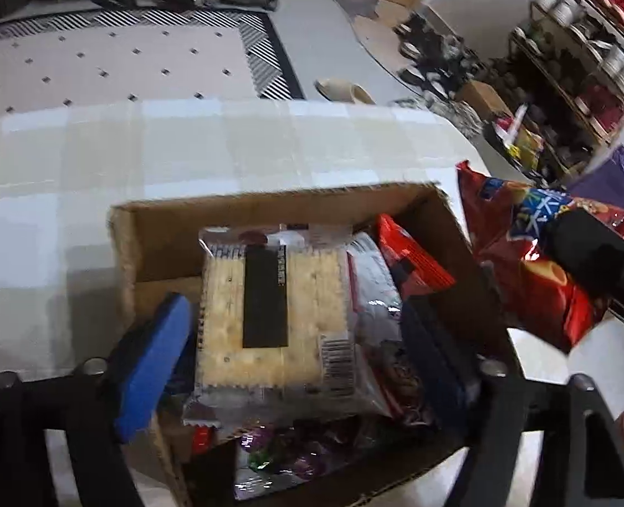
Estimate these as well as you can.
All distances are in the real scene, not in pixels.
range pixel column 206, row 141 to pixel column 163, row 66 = 1135 millimetres.
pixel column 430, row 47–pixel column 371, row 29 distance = 442 millimetres.
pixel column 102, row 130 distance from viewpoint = 316 millimetres.
